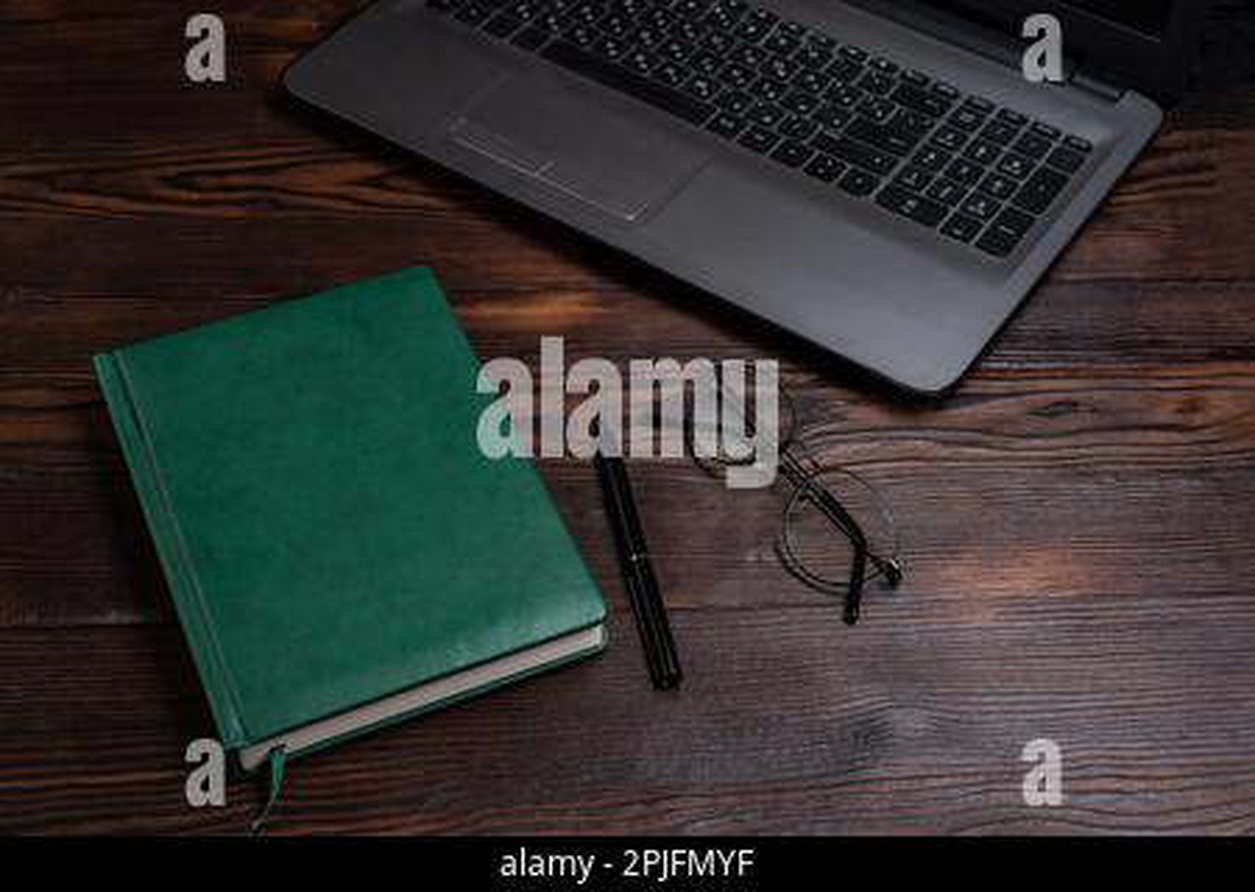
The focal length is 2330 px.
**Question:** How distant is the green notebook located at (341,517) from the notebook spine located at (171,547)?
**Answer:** About 0.069 meters

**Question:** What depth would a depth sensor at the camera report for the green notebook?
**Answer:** About 0.948 meters

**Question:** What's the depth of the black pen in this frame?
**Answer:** About 0.967 meters

